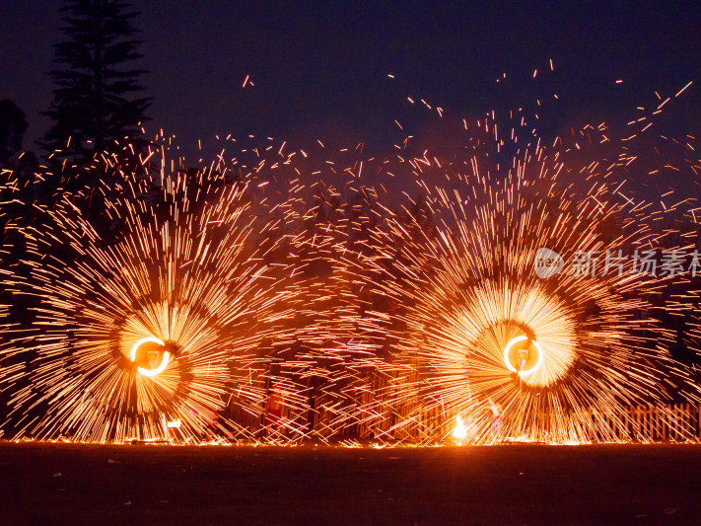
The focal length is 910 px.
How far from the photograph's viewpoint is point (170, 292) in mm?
17220

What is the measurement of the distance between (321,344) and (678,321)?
1020 centimetres

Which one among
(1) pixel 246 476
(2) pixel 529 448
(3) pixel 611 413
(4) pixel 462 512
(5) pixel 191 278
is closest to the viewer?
(4) pixel 462 512

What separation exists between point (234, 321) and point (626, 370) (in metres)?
10.0

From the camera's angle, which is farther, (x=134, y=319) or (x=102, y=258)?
(x=102, y=258)

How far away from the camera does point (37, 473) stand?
30.4 ft

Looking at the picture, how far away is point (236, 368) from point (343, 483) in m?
10.7

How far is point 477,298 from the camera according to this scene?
56.2 ft

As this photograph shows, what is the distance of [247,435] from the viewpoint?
19.6m

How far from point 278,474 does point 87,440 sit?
9917 mm

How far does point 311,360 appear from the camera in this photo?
2079cm

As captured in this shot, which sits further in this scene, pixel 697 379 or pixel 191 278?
pixel 697 379

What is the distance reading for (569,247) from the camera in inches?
897

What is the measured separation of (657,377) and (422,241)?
13.3 metres

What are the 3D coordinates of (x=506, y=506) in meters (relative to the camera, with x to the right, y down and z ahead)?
(1.24, 1.94, 7.19)

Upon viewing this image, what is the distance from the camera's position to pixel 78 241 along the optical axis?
23551 mm

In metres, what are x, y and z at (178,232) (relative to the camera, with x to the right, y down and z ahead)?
(-3.94, -0.70, 20.87)

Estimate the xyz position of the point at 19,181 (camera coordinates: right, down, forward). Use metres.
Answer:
(-9.13, -2.26, 25.05)

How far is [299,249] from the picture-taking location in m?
28.8

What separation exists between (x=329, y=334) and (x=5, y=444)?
9.49 meters

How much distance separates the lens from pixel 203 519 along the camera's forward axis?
21.7 feet

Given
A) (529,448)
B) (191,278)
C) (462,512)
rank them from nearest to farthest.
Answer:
1. (462,512)
2. (529,448)
3. (191,278)

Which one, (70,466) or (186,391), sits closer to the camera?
(70,466)
